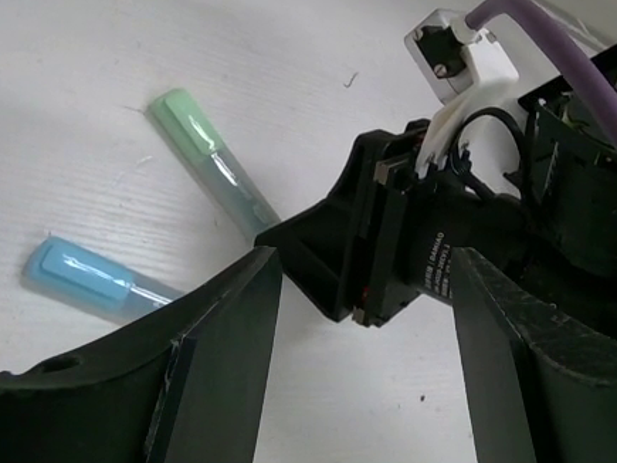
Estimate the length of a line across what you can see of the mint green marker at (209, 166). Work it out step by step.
Real size: about 2.5 cm
Opposite edges: (197, 176), (228, 152)
Apparent size = sqrt((228 - 197)^2 + (176 - 152)^2) = 39 px
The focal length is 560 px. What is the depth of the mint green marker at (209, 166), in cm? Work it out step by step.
Distance = focal length * real size / apparent size = 560 * 2.5 / 39 = 35.9 cm
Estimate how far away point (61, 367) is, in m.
0.072
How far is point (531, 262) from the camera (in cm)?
23.2
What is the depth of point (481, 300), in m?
0.103
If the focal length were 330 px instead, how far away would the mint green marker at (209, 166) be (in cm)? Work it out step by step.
Distance = focal length * real size / apparent size = 330 * 2.5 / 39 = 21.2 cm
